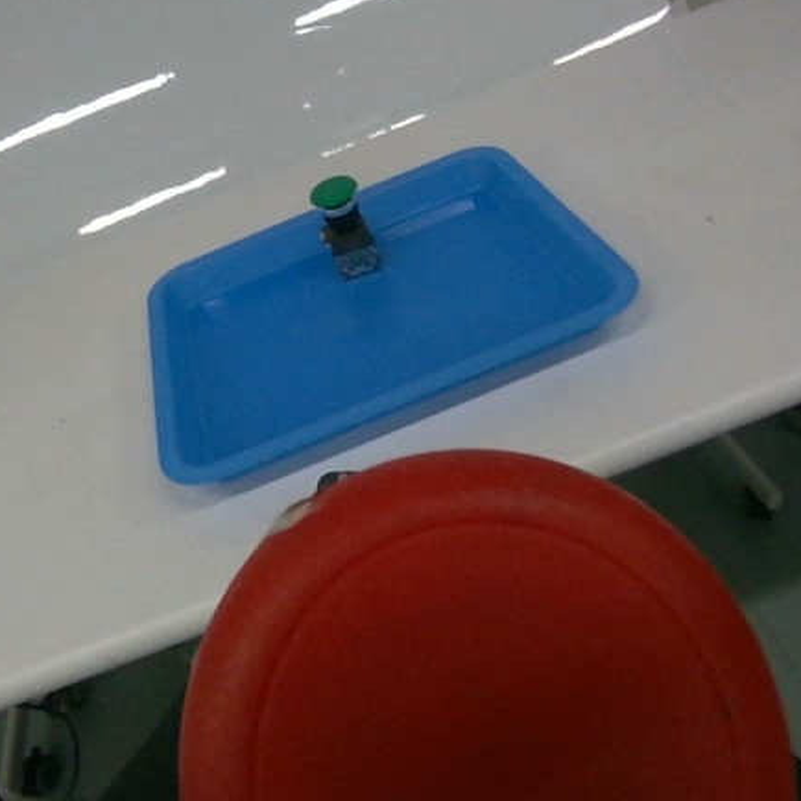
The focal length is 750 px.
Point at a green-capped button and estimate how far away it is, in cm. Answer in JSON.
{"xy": [334, 192], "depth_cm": 55.3}
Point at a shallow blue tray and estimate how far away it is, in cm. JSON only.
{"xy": [277, 340], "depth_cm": 56.8}
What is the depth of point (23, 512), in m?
0.524
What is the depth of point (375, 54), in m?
0.761
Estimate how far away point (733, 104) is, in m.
0.627
